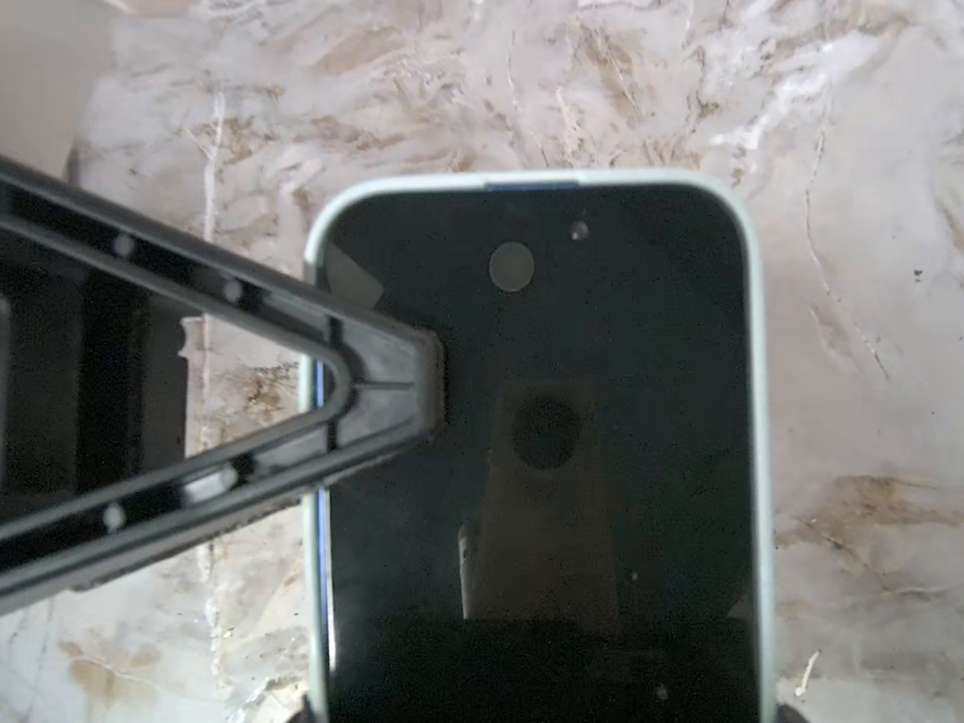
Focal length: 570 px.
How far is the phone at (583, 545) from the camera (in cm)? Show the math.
Physical size: about 7.5 cm
Edges: (307, 547), (771, 545)
Size in pixels = sqrt((771 - 307)^2 + (547 - 545)^2) = 464 px
Distance = focal length * physical size / size in pixels = 570 * 7.5 / 464 = 9.2 cm
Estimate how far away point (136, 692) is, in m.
0.268
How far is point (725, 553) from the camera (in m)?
0.089
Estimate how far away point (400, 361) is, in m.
0.087
